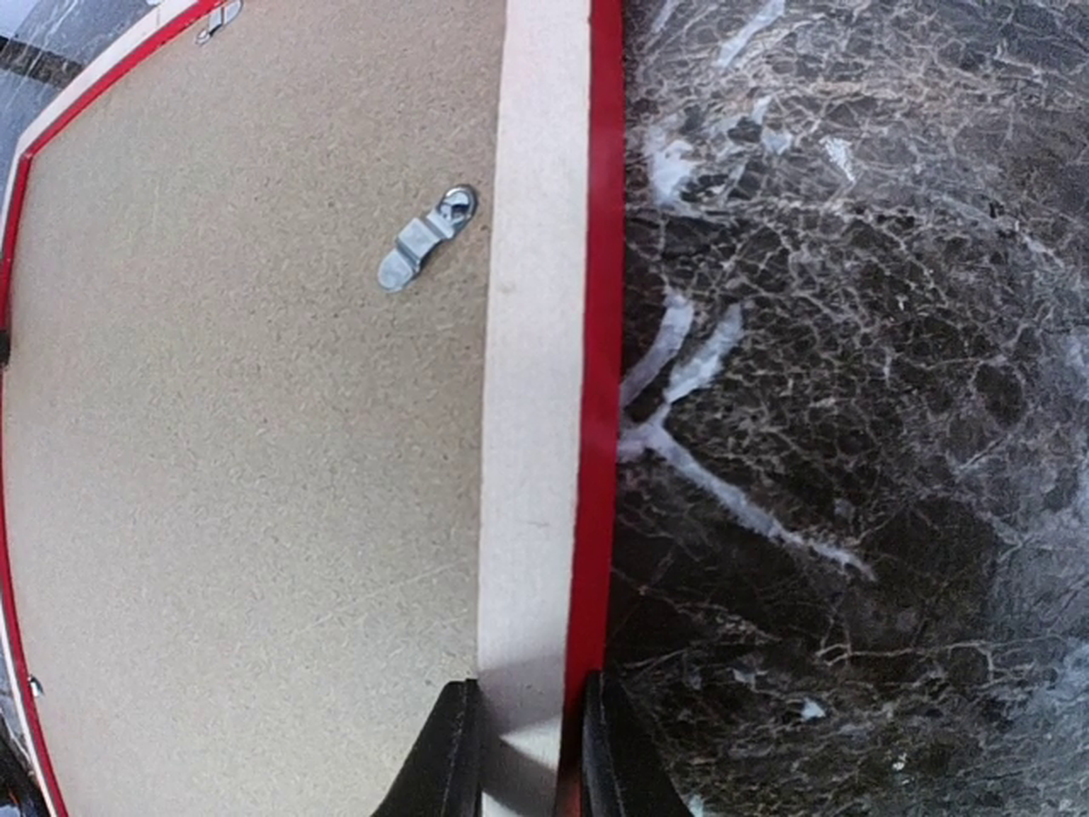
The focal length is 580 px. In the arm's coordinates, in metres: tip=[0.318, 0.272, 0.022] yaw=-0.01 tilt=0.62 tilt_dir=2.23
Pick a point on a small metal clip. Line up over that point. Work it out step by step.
Small metal clip: pixel (436, 228)
Going straight down, the gripper lands at: (531, 705)
Gap right in the image ≈ -0.023 m
Gap up in the image ≈ 0.088 m
Image right, in the arm's axes = (cos(yaw), sin(yaw)) = (cos(-0.01), sin(-0.01)) = (1.000, -0.010)
Image up, in the arm's axes = (-sin(yaw), cos(yaw)) = (0.010, 1.000)
Move = gap right × image right + gap up × image up = -0.023 × (1.000, -0.010) + 0.088 × (0.010, 1.000) = (-0.022, 0.088) m
Target = tip + move = (0.318, 0.272) + (-0.022, 0.088) = (0.296, 0.360) m
Length of the move = √((-0.022)² + 0.088²) = 0.091 m
Lined up before moving (within 0.02 m)? 0.091 ≥ 0.02, so no
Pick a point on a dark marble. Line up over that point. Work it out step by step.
Dark marble: pixel (848, 620)
Going straight down, the gripper lands at: (531, 705)
Gap right in the image ≈ 0.052 m
Gap up in the image ≈ 0.017 m
Image right, in the arm's axes = (cos(yaw), sin(yaw)) = (cos(-0.01), sin(-0.01)) = (1.000, -0.010)
Image up, in the arm's axes = (-sin(yaw), cos(yaw)) = (0.010, 1.000)
Move = gap right × image right + gap up × image up = 0.052 × (1.000, -0.010) + 0.017 × (0.010, 1.000) = (0.052, 0.016) m
Target = tip + move = (0.318, 0.272) + (0.052, 0.016) = (0.370, 0.288) m
Length of the move = √(0.052² + 0.016²) = 0.054 m
Lined up before moving (within 0.02 m)? 0.054 ≥ 0.02, so no
